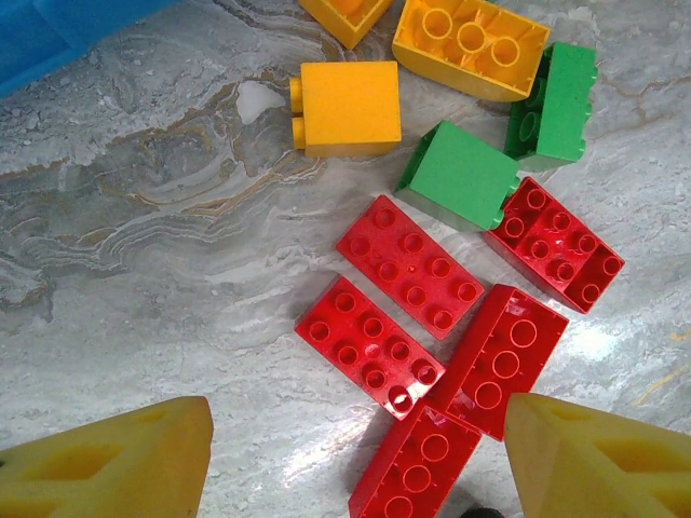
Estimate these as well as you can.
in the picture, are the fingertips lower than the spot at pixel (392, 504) No
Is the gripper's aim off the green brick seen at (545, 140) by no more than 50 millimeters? No
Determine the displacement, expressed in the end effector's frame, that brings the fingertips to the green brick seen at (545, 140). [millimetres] 79 millimeters right, 41 millimeters up, 112 millimeters forward
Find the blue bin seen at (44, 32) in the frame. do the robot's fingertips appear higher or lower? Lower
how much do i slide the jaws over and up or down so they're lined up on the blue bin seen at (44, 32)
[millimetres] 109 millimeters left, 80 millimeters up
